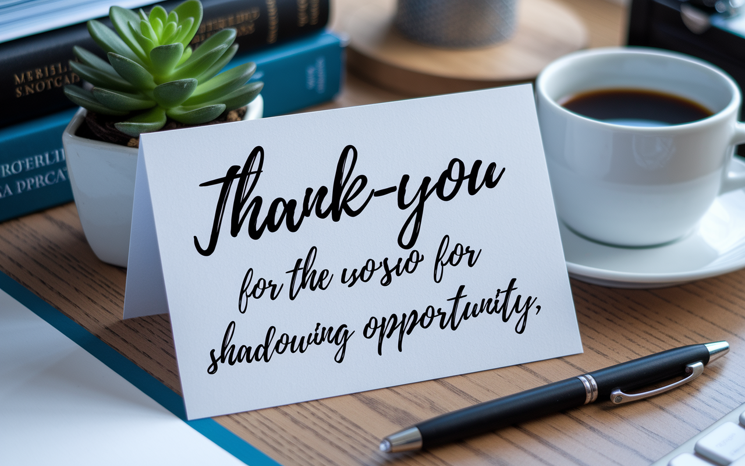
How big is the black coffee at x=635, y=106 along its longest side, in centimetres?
6.6 centimeters
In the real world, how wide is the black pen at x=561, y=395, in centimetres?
1.0 centimeters
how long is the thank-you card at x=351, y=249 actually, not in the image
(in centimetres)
15.6 centimeters
